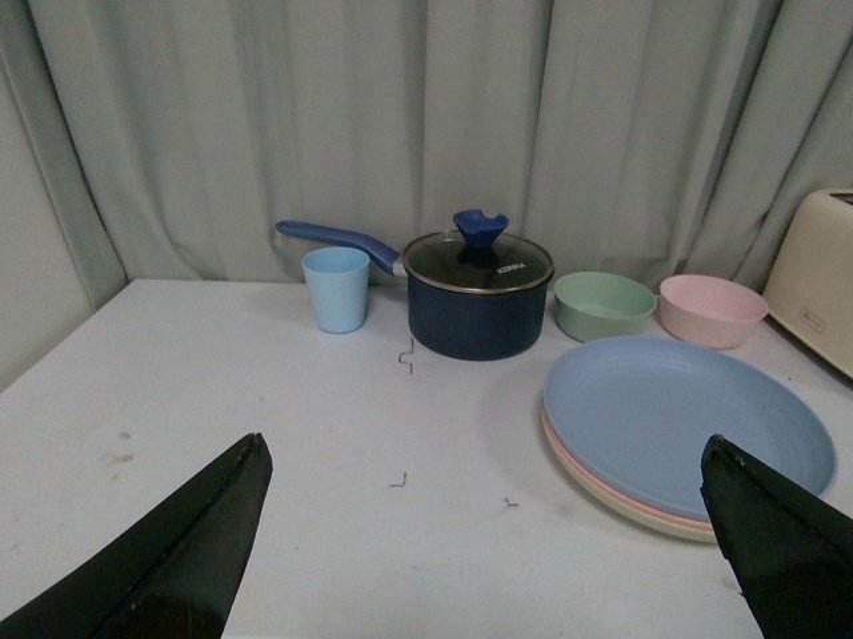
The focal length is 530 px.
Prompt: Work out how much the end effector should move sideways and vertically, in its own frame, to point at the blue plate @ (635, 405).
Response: To center the blue plate @ (635, 405) on the tool axis, the gripper moves 19.1 centimeters to the right and 24.8 centimeters down.

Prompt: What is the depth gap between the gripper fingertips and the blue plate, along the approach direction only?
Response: The along-axis distance from the fingertips to the blue plate works out to 32.3 centimeters.

